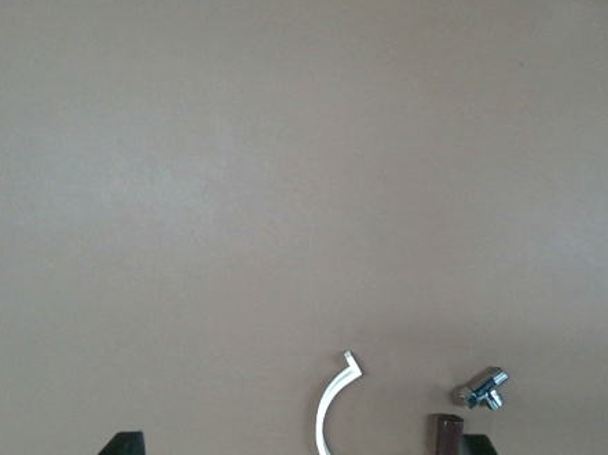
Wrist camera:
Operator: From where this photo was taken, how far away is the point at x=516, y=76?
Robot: Its depth is about 0.635 m.
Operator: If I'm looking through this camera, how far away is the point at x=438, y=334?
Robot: Around 0.626 m.
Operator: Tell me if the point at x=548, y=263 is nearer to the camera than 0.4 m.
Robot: No
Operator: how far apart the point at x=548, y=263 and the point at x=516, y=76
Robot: 0.228 m
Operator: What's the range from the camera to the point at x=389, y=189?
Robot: 0.635 m or so.
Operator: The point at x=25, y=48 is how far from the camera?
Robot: It's 0.657 m away.
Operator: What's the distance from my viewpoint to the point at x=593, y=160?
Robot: Maybe 0.628 m.
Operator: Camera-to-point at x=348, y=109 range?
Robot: 0.640 m.
